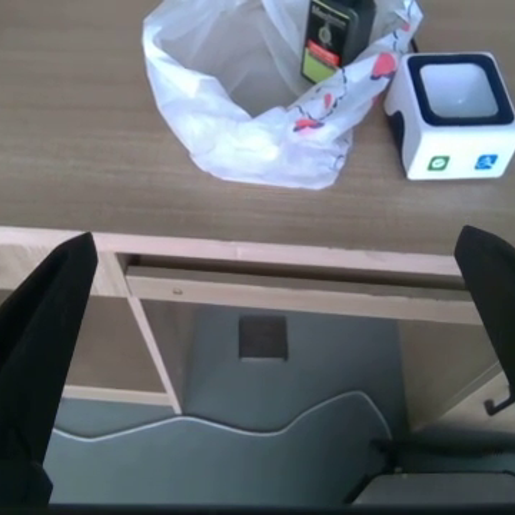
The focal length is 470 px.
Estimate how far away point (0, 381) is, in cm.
8.2
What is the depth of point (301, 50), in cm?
53.0
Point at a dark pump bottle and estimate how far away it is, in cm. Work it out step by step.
Pixel: (326, 27)
Endpoints: (305, 41), (368, 41)
Span in the image = 368 - 305 = 63 px
Actual span ~ 6.4 cm
Depth = focal length * actual span / span in the image = 470 * 6.4 / 63 = 47.7 cm
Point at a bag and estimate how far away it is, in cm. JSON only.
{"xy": [261, 123], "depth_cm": 37.8}
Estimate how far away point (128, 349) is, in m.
0.96
